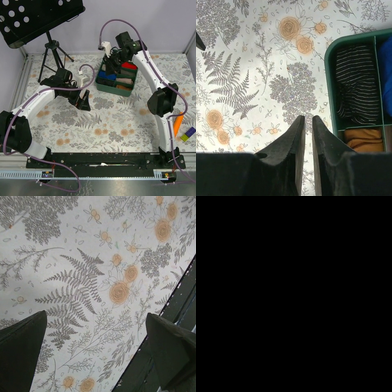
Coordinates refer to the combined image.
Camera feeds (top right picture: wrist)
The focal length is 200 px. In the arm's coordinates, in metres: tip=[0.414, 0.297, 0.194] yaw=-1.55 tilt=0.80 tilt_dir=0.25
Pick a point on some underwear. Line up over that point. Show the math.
Underwear: pixel (357, 81)
Spot straight below the gripper: (328, 101)
Gap right in the image ≈ 0.036 m
Gap up in the image ≈ 0.024 m
Image right, in the arm's axes = (cos(yaw), sin(yaw)) = (cos(-1.55), sin(-1.55)) = (0.021, -1.000)
Image up, in the arm's axes = (-sin(yaw), cos(yaw)) = (1.000, 0.021)
Move = gap right × image right + gap up × image up = 0.036 × (0.021, -1.000) + 0.024 × (1.000, 0.021) = (0.025, -0.035) m
Goal = tip + move = (0.414, 0.297) + (0.025, -0.035) = (0.439, 0.262) m
Distance to move = √(0.025² + (-0.035)²) = 0.043 m
Lined up to begin with (within 0.02 m)? 0.043 ≥ 0.02, so no
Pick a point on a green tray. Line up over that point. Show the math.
Green tray: pixel (332, 56)
Spot straight below the gripper: (328, 101)
Gap right in the image ≈ 0.003 m
Gap up in the image ≈ 0.057 m
Image right, in the arm's axes = (cos(yaw), sin(yaw)) = (cos(-1.55), sin(-1.55)) = (0.021, -1.000)
Image up, in the arm's axes = (-sin(yaw), cos(yaw)) = (1.000, 0.021)
Move = gap right × image right + gap up × image up = 0.003 × (0.021, -1.000) + 0.057 × (1.000, 0.021) = (0.057, -0.002) m
Goal = tip + move = (0.414, 0.297) + (0.057, -0.002) = (0.471, 0.295) m
Distance to move = √(0.057² + (-0.002)²) = 0.057 m
Lined up to begin with (within 0.02 m)? 0.057 ≥ 0.02, so no
